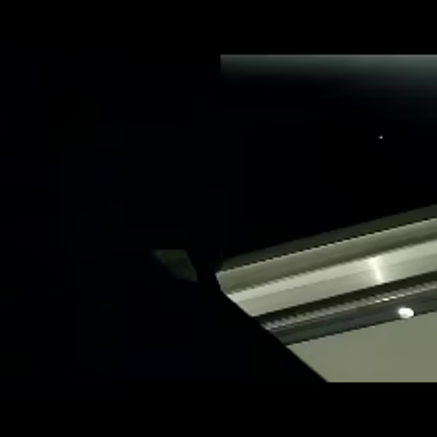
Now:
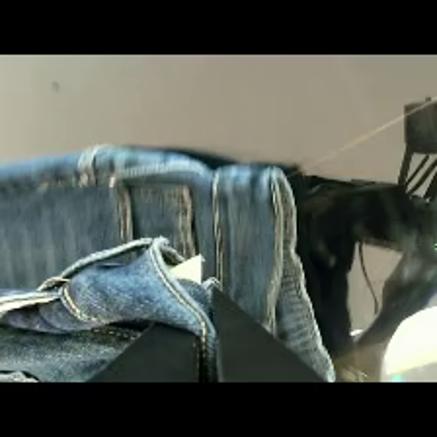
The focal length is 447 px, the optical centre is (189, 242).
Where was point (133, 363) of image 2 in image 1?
on the gripper
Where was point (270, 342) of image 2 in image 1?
on the gripper
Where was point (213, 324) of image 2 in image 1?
on the gripper
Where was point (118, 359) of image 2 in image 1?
on the gripper
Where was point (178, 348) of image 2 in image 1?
on the gripper
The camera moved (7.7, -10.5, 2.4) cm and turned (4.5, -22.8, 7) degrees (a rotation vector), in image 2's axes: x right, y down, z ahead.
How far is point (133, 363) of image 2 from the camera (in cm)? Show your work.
Match in image 1: it moves with the camera, so can't triangulate
Estimated depth ≈ 10.6 cm
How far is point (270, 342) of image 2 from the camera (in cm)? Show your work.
Match in image 1: it moves with the camera, so can't triangulate
Estimated depth ≈ 11.8 cm
